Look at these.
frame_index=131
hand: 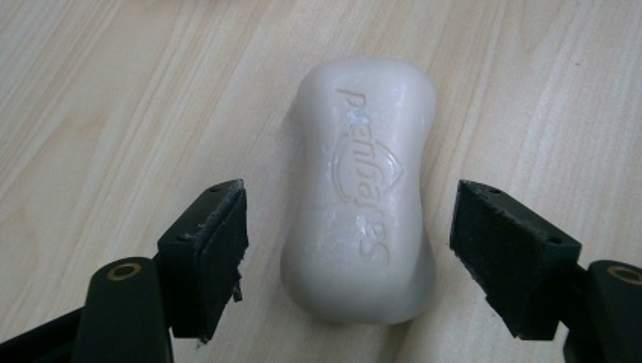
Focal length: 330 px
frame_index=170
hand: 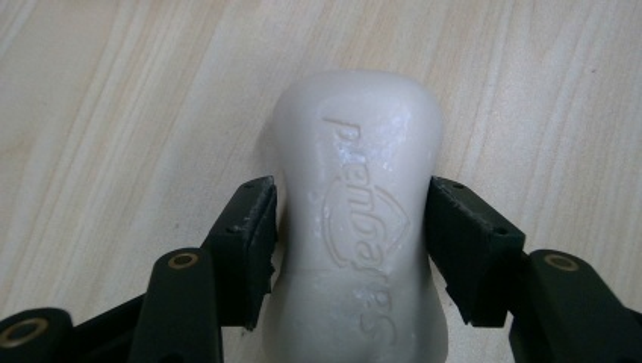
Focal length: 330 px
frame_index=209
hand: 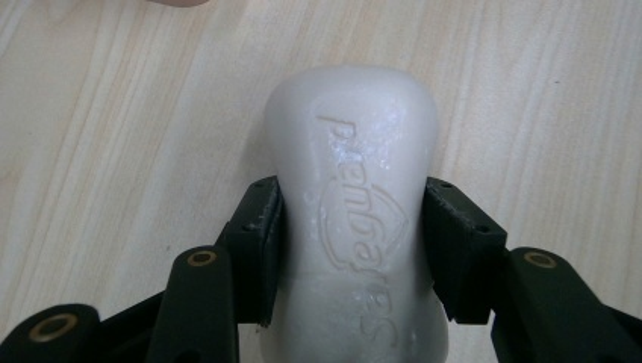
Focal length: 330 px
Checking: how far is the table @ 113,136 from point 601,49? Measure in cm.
approx. 19.5 cm
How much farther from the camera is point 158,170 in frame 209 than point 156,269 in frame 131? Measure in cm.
5.9 cm
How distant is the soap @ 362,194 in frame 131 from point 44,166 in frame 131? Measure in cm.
approx. 15.1 cm
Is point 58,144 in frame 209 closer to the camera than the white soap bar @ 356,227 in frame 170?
no
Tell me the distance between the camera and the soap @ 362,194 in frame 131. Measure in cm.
approx. 10.3 cm
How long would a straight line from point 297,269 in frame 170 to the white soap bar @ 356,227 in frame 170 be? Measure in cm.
approx. 1.7 cm
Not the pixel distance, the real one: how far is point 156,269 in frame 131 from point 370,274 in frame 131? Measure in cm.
approx. 5.9 cm
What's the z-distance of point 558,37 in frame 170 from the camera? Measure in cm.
approx. 12.2 cm
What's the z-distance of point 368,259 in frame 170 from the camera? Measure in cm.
approx. 7.2 cm
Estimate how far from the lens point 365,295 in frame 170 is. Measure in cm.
approx. 7.1 cm
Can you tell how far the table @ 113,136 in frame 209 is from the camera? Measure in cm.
approx. 12.7 cm
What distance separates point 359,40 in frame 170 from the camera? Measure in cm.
approx. 12.4 cm
